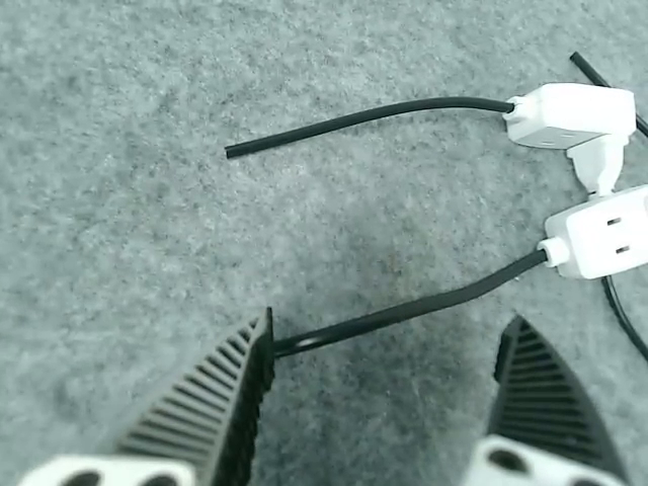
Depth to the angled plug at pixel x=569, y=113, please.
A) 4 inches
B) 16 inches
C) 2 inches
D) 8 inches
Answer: D)
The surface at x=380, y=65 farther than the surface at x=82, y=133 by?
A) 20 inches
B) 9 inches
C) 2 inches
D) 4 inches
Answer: C)
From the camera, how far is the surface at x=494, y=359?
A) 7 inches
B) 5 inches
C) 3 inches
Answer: A)
